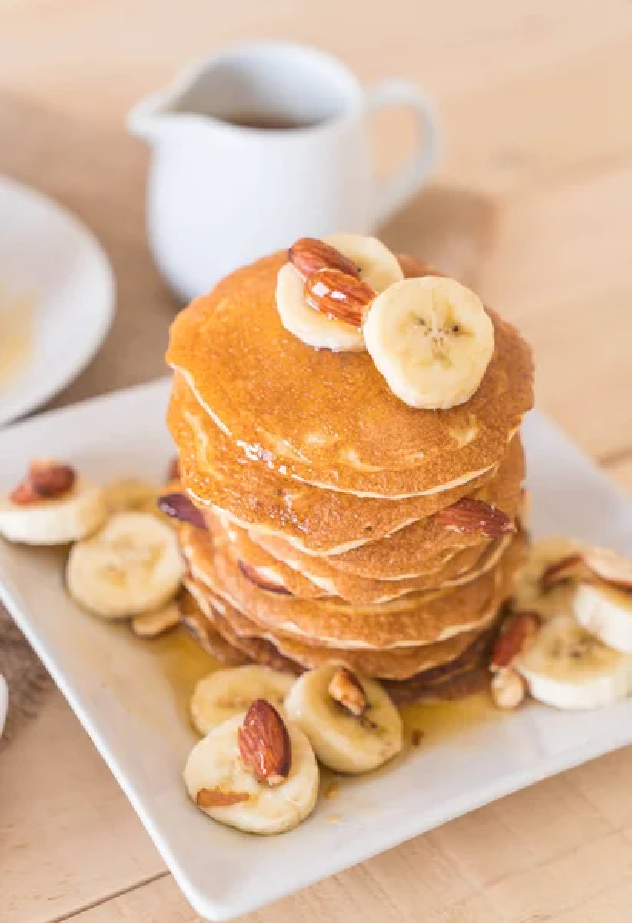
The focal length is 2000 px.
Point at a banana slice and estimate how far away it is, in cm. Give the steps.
Location: (429, 340)
Endpoints: (399, 282), (462, 402)
Size in the image = √((462 − 399)² + (402 − 282)²) = 136 px
Physical size ≈ 3.3 cm
Depth = focal length × physical size ÷ size in the image = 2000 × 3.3 ÷ 136 = 48.5 cm
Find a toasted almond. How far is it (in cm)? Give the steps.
Location: (265, 743)
Endpoints: (257, 699), (274, 783)
Size in the image = √((274 − 257)² + (783 − 699)²) = 86 px
Physical size ≈ 2.1 cm
Depth = focal length × physical size ÷ size in the image = 2000 × 2.1 ÷ 86 = 48.8 cm
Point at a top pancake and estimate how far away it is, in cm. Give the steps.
Location: (337, 397)
Endpoints: (171, 345), (503, 453)
Size in the image = √((503 − 171)² + (453 − 345)²) = 349 px
Physical size ≈ 8.6 cm
Depth = focal length × physical size ÷ size in the image = 2000 × 8.6 ÷ 349 = 49.3 cm
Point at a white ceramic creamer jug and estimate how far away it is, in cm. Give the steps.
Location: (266, 159)
Endpoints: (149, 199), (429, 103)
Size in the image = √((429 − 149)² + (199 − 103)²) = 296 px
Physical size ≈ 9.8 cm
Depth = focal length × physical size ÷ size in the image = 2000 × 9.8 ÷ 296 = 66.2 cm
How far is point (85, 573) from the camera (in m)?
0.55
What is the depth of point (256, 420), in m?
0.49
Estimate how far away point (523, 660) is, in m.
0.54
